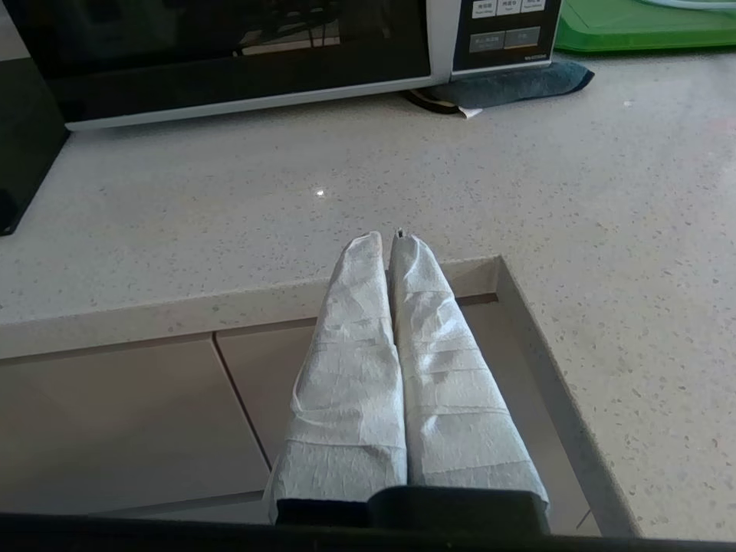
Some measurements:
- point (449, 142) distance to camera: 46cm
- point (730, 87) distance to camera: 48cm
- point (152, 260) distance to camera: 36cm
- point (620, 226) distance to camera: 37cm
